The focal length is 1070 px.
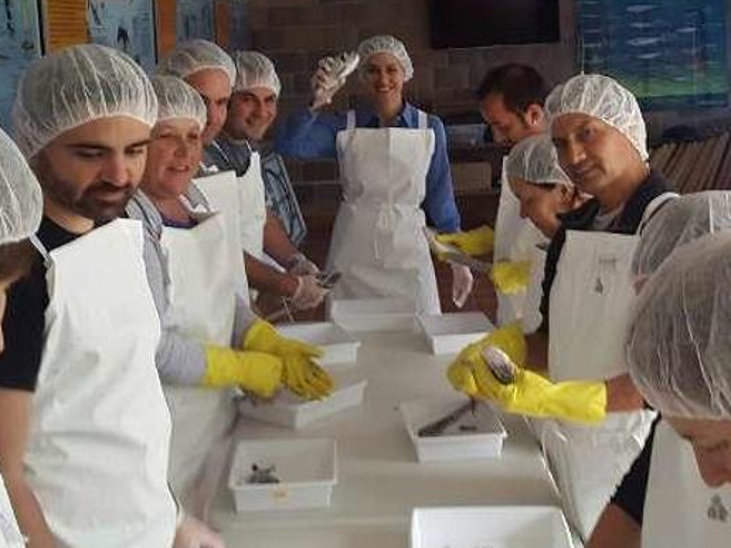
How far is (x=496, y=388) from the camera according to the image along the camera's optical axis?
193cm

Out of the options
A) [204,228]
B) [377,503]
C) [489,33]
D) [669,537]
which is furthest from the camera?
[489,33]

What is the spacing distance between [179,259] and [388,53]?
1.96m

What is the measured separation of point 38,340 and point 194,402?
77 centimetres

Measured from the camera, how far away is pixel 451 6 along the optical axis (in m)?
7.69

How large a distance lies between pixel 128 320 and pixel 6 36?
1.25 metres

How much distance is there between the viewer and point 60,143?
5.46 feet

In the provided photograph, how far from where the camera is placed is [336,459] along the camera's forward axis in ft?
6.85

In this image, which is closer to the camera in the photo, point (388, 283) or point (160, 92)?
point (160, 92)

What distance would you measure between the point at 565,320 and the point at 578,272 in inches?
5.5

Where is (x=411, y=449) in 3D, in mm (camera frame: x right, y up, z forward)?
(94, -359, 2185)

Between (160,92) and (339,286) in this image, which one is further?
(339,286)

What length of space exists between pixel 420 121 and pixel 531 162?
1492 mm

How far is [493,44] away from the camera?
25.5 feet

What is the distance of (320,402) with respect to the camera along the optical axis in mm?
2381

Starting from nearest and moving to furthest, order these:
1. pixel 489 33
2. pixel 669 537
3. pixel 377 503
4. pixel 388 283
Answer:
1. pixel 669 537
2. pixel 377 503
3. pixel 388 283
4. pixel 489 33

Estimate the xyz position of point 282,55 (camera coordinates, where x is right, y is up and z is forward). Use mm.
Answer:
(-606, 1598, 7787)

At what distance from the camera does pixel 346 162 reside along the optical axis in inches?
161

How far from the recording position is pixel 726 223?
1.46 m

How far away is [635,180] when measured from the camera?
2018 millimetres

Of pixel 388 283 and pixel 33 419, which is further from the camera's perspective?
pixel 388 283

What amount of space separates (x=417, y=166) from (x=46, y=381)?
8.56ft

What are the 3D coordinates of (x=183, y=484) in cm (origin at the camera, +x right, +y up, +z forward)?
(-36, -41, 210)
